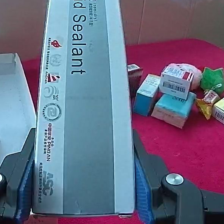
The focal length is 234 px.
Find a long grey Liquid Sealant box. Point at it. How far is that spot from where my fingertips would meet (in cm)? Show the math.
Where the fingertips would meet: pixel (81, 142), depth ≈ 13.1 cm
Long grey Liquid Sealant box: pixel (85, 75), depth ≈ 11.0 cm
Ahead = object depth − fingertip depth = 11.0 − 13.1 = -2.1 cm
Right of the fingertips ≈ 0.2 cm
Down from the fingertips ≈ -3.8 cm
Straight-line distance = √(ahead² + right² + down²) = √((-2.1)² + 0.2² + (-3.8)²) = 4.3 cm
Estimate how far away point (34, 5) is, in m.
0.43
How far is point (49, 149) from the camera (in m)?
0.09
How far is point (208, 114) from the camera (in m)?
0.32
